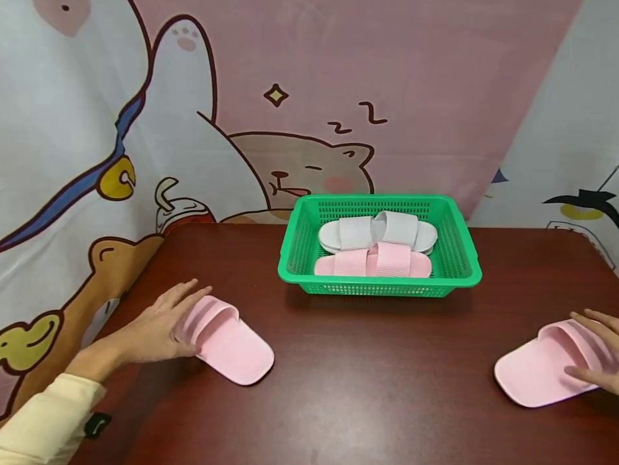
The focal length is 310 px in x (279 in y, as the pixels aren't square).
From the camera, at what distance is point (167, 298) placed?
52.1 cm

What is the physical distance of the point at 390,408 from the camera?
1.465 feet

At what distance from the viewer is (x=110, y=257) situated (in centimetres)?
60.9

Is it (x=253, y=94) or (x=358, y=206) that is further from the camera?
(x=358, y=206)

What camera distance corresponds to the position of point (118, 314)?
0.65 meters

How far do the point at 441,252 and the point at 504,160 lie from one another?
233mm

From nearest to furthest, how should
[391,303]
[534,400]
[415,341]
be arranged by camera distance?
[534,400] < [415,341] < [391,303]

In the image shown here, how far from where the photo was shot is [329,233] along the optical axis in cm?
68.3

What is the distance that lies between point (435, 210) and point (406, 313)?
26.4 centimetres

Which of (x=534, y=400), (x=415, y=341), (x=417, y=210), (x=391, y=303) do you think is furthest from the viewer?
(x=417, y=210)

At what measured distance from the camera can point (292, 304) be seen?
0.61 m

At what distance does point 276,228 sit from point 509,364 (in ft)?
1.96

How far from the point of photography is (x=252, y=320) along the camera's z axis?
1.938ft

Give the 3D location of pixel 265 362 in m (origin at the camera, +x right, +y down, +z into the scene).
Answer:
(-0.072, 0.238, 0.517)

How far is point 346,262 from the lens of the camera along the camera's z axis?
0.61 m

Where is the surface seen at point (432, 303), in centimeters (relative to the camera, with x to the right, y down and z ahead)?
(23.7, 15.1, 57.5)

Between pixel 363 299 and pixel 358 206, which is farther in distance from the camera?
pixel 358 206

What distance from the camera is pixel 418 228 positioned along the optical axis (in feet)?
2.17

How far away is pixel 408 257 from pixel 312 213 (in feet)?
0.81

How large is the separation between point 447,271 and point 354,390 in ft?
0.98

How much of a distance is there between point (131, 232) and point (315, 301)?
39.8 cm

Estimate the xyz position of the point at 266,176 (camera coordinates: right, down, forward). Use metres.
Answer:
(-0.091, -0.135, 0.677)

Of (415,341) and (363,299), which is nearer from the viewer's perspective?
(415,341)
